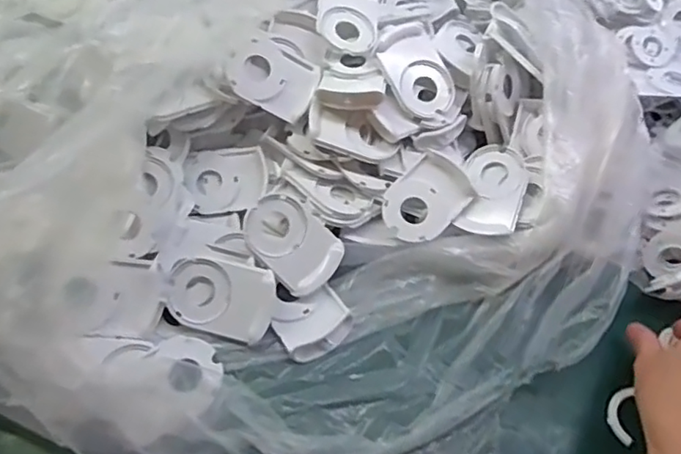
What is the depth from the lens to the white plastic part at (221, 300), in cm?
46.8
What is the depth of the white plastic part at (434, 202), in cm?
51.5
